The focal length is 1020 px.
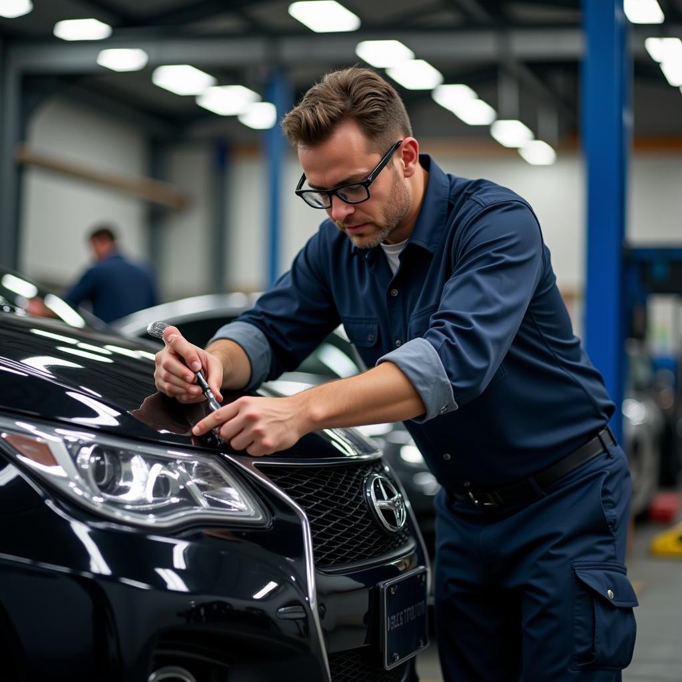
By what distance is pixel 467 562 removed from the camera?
203 centimetres

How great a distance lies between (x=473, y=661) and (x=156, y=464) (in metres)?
0.90

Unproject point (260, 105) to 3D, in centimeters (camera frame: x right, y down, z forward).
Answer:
(-109, -316, 1377)

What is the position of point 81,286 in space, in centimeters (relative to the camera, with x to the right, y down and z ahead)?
(-173, -37, 682)

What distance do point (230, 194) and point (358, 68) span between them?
16.5m

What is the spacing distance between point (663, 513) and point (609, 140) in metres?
3.11

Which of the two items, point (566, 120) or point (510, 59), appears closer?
point (510, 59)

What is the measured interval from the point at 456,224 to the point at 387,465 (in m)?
0.54

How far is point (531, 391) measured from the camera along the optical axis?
1.87 metres

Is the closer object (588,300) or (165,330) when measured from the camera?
(165,330)

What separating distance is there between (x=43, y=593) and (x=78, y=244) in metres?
14.9

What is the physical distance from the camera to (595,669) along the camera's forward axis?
1.84 m

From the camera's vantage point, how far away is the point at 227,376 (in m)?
1.99

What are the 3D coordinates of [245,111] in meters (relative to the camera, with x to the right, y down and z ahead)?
(-1.32, -3.17, 14.15)

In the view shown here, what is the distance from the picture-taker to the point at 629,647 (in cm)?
189

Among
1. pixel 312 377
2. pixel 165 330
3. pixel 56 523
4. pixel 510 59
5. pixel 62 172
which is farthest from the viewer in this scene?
pixel 62 172

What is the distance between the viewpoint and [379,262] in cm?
200

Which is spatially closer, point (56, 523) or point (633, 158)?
point (56, 523)

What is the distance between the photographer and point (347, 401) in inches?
59.9

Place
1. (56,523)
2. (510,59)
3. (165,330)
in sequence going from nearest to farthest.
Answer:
1. (56,523)
2. (165,330)
3. (510,59)

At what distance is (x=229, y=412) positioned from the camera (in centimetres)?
152

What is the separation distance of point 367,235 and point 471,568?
0.70 m

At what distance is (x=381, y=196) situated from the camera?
1787mm
